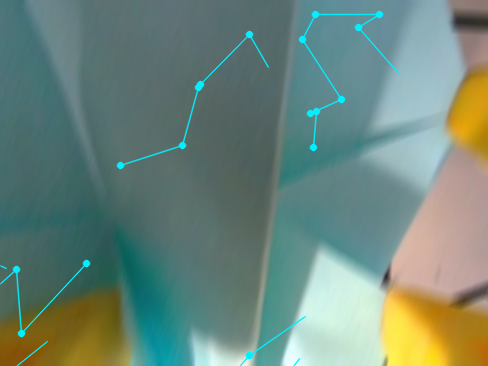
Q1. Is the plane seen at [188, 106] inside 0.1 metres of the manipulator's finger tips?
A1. yes

